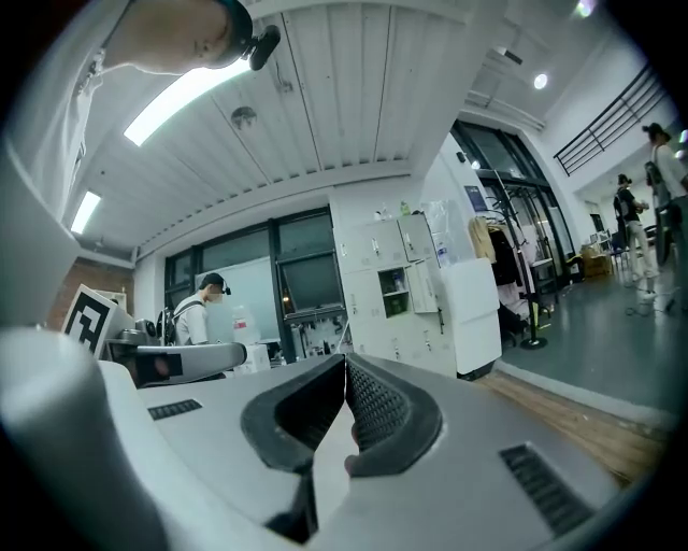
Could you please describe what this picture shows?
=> A fisheye view past a gripper's black textured fingers shows a bright indoor workspace with white lockers, dark-framed windows, a rack of clothes and several people wearing caps.
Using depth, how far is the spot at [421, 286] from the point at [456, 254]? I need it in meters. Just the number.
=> 0.52
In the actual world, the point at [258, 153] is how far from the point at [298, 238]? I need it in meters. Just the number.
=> 1.27
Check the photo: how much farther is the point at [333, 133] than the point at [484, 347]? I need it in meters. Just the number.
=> 0.32
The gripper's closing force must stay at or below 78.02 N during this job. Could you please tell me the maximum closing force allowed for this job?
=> 78.02 N
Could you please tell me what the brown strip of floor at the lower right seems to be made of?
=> Wood
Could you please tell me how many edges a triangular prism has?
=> Nine
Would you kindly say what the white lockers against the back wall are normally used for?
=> Storing belongings
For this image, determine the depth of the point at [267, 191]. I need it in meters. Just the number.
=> 2.01
